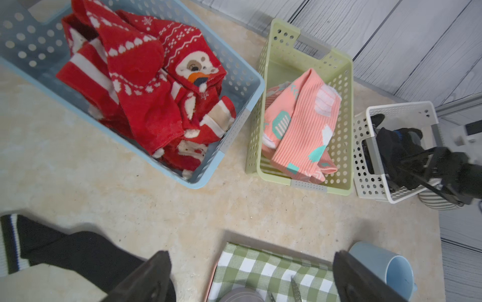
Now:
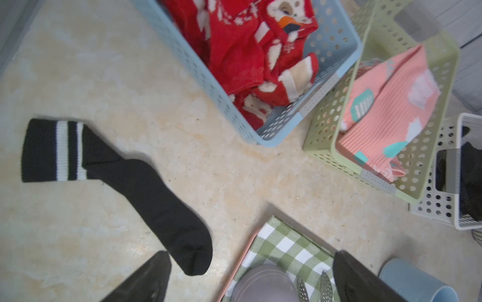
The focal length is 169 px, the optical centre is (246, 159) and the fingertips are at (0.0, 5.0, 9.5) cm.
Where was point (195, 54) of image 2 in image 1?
[108, 130]
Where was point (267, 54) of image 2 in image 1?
[184, 108]
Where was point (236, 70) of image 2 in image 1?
[158, 128]
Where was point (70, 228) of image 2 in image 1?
out of view
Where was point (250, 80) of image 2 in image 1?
[171, 134]
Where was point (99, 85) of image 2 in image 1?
[29, 173]
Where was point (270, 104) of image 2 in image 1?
[203, 143]
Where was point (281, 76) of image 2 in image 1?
[202, 121]
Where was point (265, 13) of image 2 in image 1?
[175, 74]
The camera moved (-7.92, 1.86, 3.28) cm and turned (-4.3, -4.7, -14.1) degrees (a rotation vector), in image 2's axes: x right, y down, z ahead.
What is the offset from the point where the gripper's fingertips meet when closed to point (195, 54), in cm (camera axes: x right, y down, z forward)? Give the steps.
Same point in image 1: (108, 130)
Lens distortion: small
With the camera's turn undone = (108, 130) rotated by (4.3, 4.7, 14.1) degrees = (139, 89)
Disparity in x = 139 − 195 = -56 px
Pixels from centre = 139 − 246 = -107 px
Depth = (focal length × move right − pixels from centre × move ahead) ÷ disparity = (169 × (-7.92) − (-107) × 3.28) ÷ (-56) = (-1338.48 − (-350.96)) ÷ (-56) = -987.52 ÷ (-56) = 17.6 cm
Right of the camera ≈ -5.4 cm
Down from the camera ≈ -10.2 cm
Offset = (right, down, depth) − fingertips = (-5.4, -10.2, 17.6) − (0.0, 5.0, 9.5) = (-5.4, -15.2, 8.1) cm
If I closed now, would that point be between the fingertips? no
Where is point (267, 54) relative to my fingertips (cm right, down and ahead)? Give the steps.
Same point in image 1: (184, 108)
Lens distortion: small
With the camera's turn undone = (184, 108) rotated by (4.3, 4.7, 14.1) degrees = (213, 83)
Disparity in x = 213 − 267 = -54 px
Pixels from centre = 213 − 246 = -33 px
Depth = (focal length × move right − pixels from centre × move ahead) ÷ disparity = (169 × (-7.92) − (-33) × 3.28) ÷ (-54) = (-1338.48 − (-108.24)) ÷ (-54) = -1230.24 ÷ (-54) = 22.8 cm
Right of the camera ≈ 2.9 cm
Down from the camera ≈ -13.3 cm
Offset = (right, down, depth) − fingertips = (2.9, -13.3, 22.8) − (0.0, 5.0, 9.5) = (2.9, -18.3, 13.3) cm
If I closed now, would that point be between the fingertips? no
